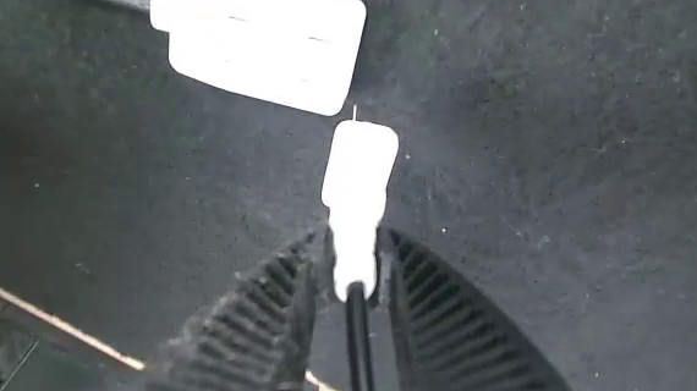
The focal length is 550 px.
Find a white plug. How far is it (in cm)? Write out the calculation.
Pixel: (253, 34)
Edge pixels: (151, 7), (354, 59)
Span in the image = sqrt((354 - 151)**2 + (59 - 7)**2) = 210 px
Physical span ~ 5.5 cm
Distance = focal length * physical span / span in the image = 550 * 5.5 / 210 = 14.4 cm
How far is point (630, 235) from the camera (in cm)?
19.1
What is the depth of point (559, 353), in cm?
22.2
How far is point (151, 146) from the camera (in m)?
0.183
